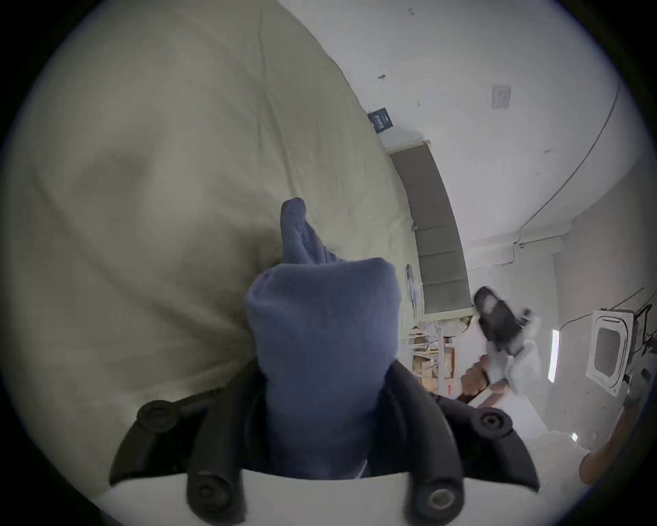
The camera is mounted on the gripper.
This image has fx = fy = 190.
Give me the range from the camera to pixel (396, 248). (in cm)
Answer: Roughly 59.8 cm from the viewpoint.
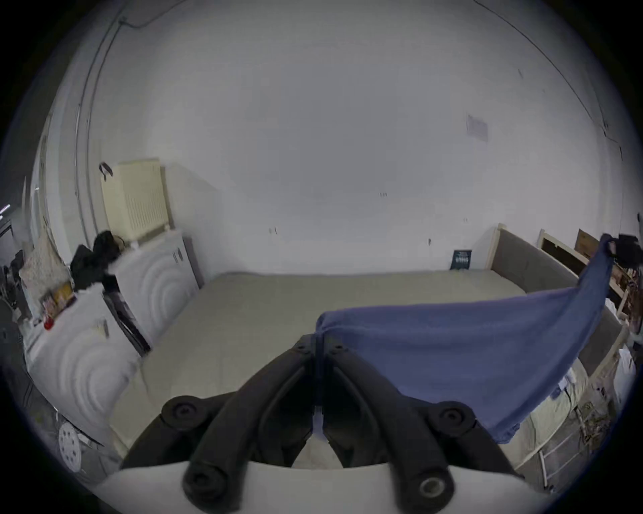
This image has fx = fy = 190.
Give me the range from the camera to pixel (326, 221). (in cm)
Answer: Roughly 104.5 cm from the viewpoint.
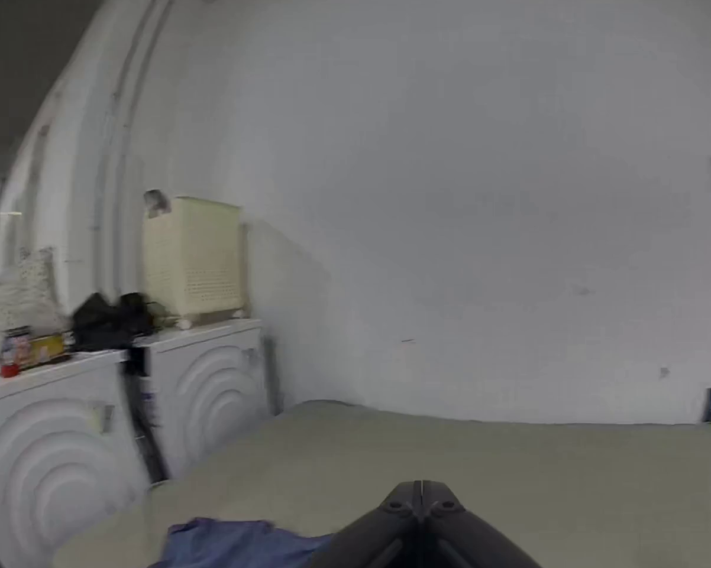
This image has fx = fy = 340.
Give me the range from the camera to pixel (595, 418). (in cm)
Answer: Roughly 89.1 cm from the viewpoint.
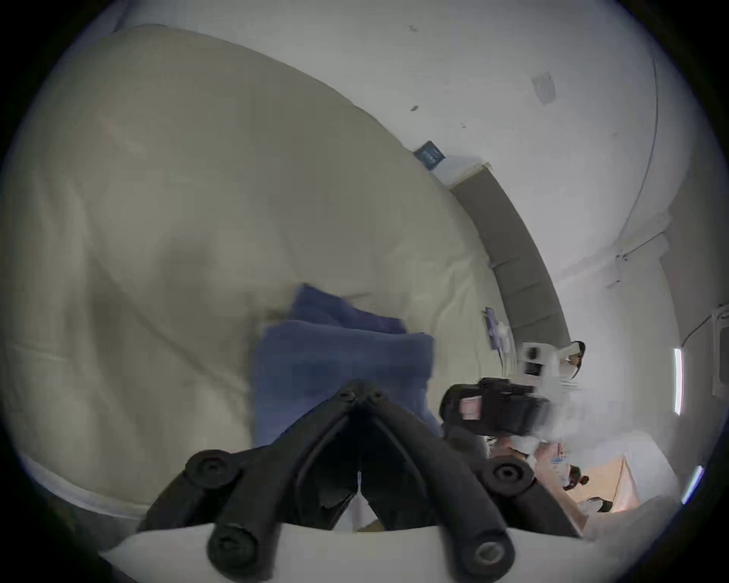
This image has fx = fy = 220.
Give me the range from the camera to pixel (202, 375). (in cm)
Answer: Roughly 11.7 cm from the viewpoint.
